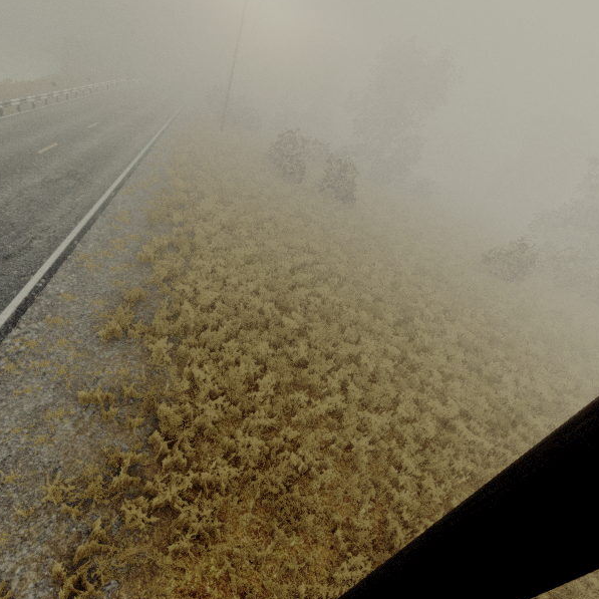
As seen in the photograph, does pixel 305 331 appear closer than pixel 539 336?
Yes

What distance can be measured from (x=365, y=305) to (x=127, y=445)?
9.50m

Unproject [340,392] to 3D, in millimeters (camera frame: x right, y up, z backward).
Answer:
(1102, -2534, -8662)

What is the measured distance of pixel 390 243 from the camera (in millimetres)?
20953

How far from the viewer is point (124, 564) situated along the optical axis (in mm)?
4321

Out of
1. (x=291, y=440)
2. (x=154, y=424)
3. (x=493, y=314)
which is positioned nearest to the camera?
(x=154, y=424)

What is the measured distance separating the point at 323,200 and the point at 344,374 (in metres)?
18.7

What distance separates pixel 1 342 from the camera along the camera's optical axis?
22.2ft

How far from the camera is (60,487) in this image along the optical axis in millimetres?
4715

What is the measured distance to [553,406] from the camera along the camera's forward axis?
10501 millimetres

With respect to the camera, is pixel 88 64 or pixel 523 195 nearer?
pixel 88 64

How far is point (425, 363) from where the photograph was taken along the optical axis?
11.1 m

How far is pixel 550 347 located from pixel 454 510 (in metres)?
18.1

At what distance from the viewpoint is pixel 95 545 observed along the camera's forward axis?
4.43 meters

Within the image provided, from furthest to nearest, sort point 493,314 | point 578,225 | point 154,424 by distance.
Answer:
1. point 578,225
2. point 493,314
3. point 154,424

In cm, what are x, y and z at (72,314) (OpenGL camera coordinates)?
(-583, -39, -808)

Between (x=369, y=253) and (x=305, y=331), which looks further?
(x=369, y=253)

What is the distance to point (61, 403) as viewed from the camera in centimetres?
607

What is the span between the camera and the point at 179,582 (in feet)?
15.4

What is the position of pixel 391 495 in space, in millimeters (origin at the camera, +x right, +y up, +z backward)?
(1961, -4180, -6804)
